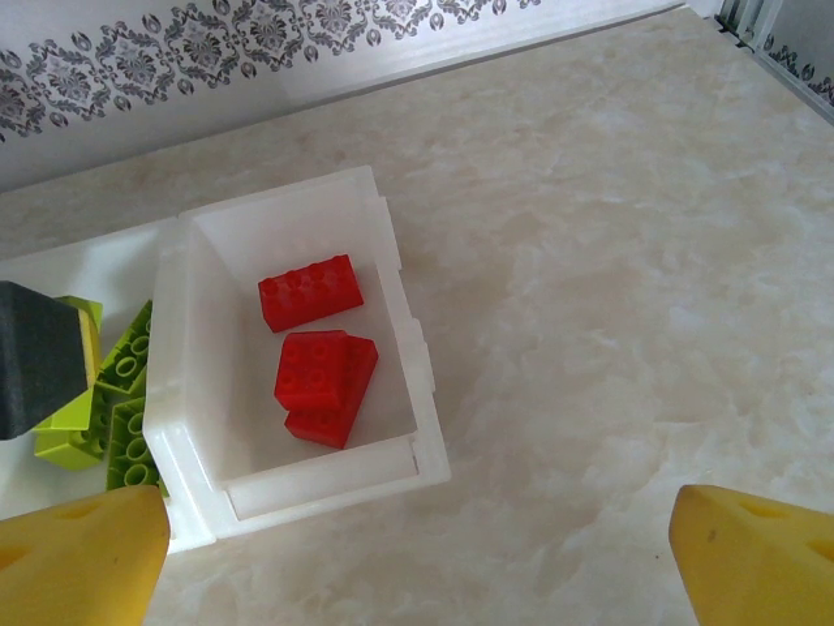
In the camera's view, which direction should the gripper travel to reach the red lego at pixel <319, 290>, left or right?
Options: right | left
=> left
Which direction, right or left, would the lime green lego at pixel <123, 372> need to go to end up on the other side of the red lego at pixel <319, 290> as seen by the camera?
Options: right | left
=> right
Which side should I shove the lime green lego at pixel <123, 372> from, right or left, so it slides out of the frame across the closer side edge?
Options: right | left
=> right
